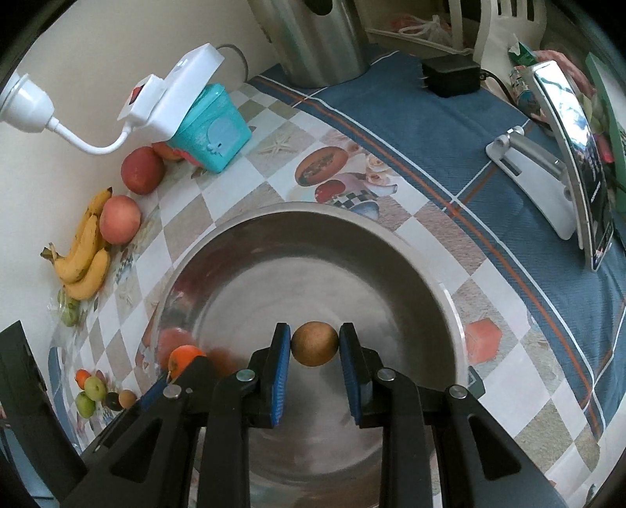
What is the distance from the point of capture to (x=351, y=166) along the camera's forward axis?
0.196 meters

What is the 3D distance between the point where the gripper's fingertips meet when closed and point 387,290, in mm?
55

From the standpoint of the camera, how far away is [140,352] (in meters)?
0.218

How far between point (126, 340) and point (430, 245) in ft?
1.140

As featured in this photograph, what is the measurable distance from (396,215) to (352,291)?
0.222 feet

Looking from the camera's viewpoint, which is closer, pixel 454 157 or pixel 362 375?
pixel 362 375

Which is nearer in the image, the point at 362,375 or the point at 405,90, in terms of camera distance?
the point at 362,375

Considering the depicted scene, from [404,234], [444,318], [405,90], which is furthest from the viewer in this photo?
[405,90]

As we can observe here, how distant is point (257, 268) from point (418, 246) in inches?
4.88

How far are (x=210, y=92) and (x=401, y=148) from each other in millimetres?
197

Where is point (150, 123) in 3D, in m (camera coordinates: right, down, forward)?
(-0.141, -0.127, 0.146)

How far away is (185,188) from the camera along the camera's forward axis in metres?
0.269

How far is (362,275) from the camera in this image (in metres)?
0.157

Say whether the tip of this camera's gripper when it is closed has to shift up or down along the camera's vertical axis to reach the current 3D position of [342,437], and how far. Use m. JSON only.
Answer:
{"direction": "down", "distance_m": 0.080}

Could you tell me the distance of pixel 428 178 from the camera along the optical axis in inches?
6.73

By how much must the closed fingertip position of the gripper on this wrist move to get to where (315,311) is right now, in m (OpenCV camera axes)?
(0.002, -0.007, 0.039)

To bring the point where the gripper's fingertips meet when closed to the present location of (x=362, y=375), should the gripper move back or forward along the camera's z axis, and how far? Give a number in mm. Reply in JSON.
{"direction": "back", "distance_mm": 53}

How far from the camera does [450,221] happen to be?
0.155 metres

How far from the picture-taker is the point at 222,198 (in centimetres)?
23.6

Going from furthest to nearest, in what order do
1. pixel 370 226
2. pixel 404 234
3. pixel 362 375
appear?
pixel 404 234 → pixel 370 226 → pixel 362 375

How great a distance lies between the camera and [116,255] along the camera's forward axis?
29.4 cm

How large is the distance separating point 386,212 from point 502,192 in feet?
0.356

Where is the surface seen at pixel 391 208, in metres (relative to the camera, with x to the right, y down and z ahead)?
(0.061, -0.046, 0.173)

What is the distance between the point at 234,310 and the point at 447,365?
0.525 feet

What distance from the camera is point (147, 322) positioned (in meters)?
0.224

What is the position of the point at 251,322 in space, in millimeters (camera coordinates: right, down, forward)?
(-47, 42, 181)

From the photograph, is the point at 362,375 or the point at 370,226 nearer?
the point at 362,375
